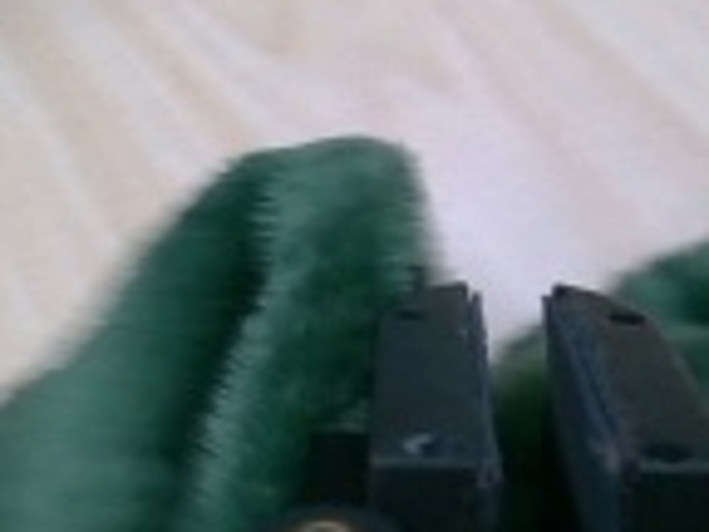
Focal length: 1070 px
Q1. How far off is pixel (x=292, y=125) from whoever took this picture? Give it in cm. Answer in a sentence.
A1. The camera sees pixel (x=292, y=125) at a depth of 21.1 centimetres.

Q2. Hey, which is nearer the camera, pixel (x=233, y=278) or pixel (x=563, y=504)? Answer in a sentence.
A2. Comparing pixel (x=233, y=278) with pixel (x=563, y=504), the nearer to the camera is pixel (x=563, y=504).

Q3. I need to know: is pixel (x=652, y=376) nearer the camera than pixel (x=465, y=125) is? Return a boolean.
A3. True

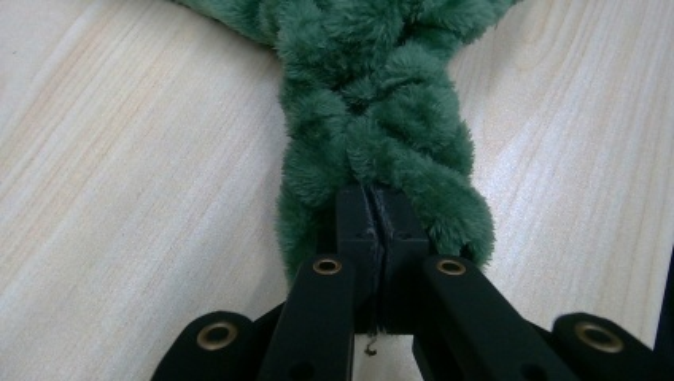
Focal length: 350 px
Q4. How far off is pixel (x=46, y=18) from whoever took this picture? Give it in cm. Answer in a sentence.
A4. The camera sees pixel (x=46, y=18) at a depth of 13.0 centimetres.

Q5. I need to know: is pixel (x=542, y=113) nearer the camera than the twisted plush seen at (x=374, y=111) is? Return a boolean.
A5. False

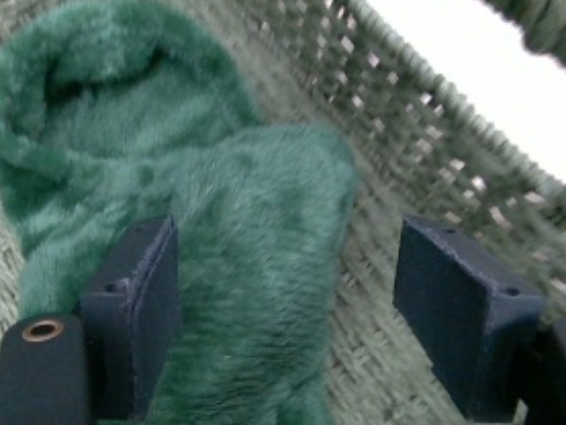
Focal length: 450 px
Q6. How far off is pixel (x=436, y=176) from whoever took this picture? Give it in cm. Answer in a sentence.
A6. The camera sees pixel (x=436, y=176) at a depth of 16.6 centimetres.

Q7. I need to know: is pixel (x=409, y=344) nearer the camera than pixel (x=448, y=35) is? Return a boolean.
A7. True

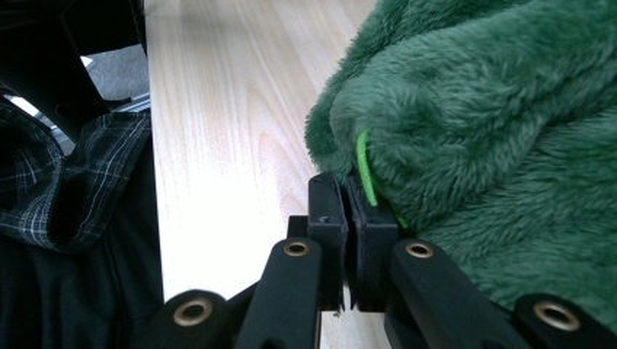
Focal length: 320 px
Q8. How far off is pixel (x=76, y=215) from whoever took this picture? Give it in cm. Answer in a sentence.
A8. The camera sees pixel (x=76, y=215) at a depth of 25.1 centimetres.

Q9. I need to know: is pixel (x=105, y=137) nearer the camera than pixel (x=300, y=124) is? Return a boolean.
A9. False

